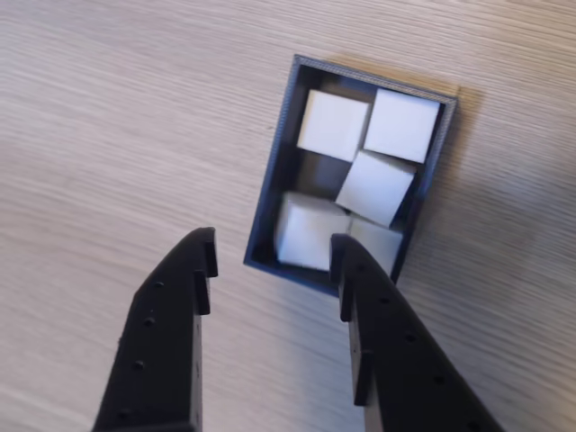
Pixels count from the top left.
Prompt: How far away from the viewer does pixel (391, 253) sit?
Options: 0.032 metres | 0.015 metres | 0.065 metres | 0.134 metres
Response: 0.134 metres

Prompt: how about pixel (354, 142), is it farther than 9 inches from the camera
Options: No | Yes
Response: No

